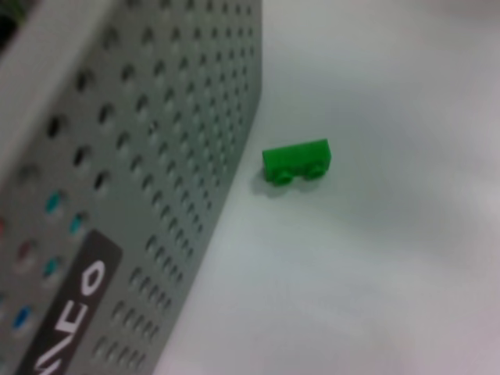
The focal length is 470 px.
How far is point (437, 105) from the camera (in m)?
0.246
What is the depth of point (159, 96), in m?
0.117
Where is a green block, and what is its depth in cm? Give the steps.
Position in the image: (308, 159)
Edges: (265, 169), (330, 157)
Span in pixels = sqrt((330 - 265)^2 + (169 - 157)^2) = 66 px
Physical span ≈ 3.1 cm
Depth = focal length * physical span / span in pixels = 470 * 3.1 / 66 = 22.1 cm
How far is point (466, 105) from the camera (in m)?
0.244
